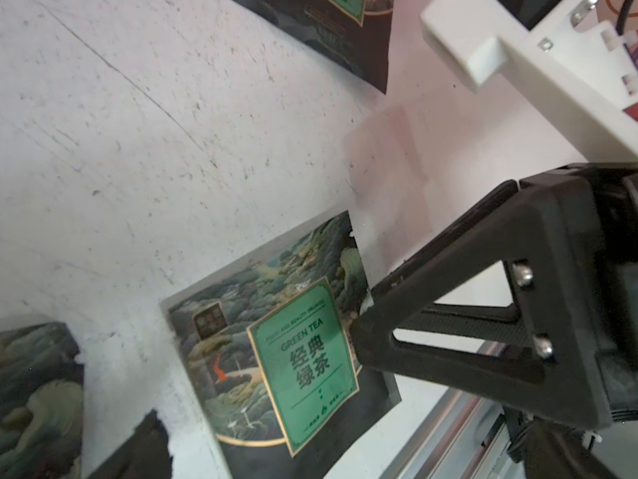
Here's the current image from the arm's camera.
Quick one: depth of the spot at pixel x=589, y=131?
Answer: 5.0 in
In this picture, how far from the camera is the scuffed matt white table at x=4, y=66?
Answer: 4.3 in
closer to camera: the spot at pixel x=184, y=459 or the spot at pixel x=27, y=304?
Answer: the spot at pixel x=27, y=304
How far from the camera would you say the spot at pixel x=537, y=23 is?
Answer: 5.0 in
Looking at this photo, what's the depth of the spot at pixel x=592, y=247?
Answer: 4.5 in
